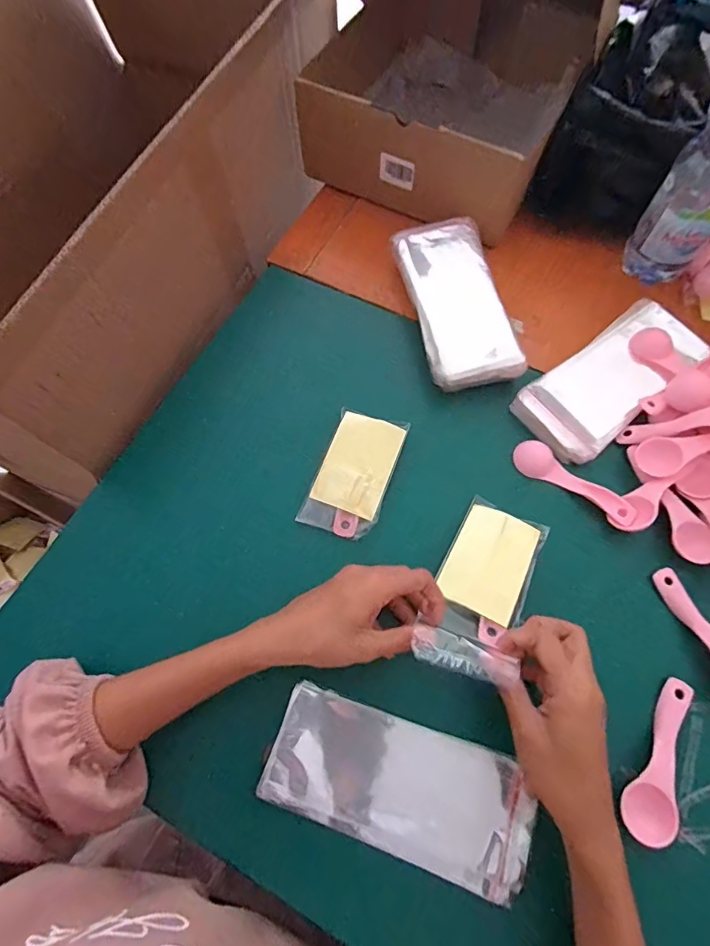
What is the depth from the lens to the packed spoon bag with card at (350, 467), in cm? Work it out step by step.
Edges: (373, 417), (332, 534)
Actual size across the line of sight: about 11.1 cm
Size in pixels = sqrt((373 - 332)^2 + (534 - 417)^2) = 124 px
Focal length: about 460 px
Distance = focal length * actual size / size in pixels = 460 * 11.1 / 124 = 41.2 cm
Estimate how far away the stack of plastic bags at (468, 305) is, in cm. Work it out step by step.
Edges: (433, 223), (482, 386)
Actual size across the line of sight: about 17.1 cm
Size in pixels = sqrt((482 - 433)^2 + (386 - 223)^2) = 170 px
Distance = focal length * actual size / size in pixels = 460 * 17.1 / 170 = 46.3 cm
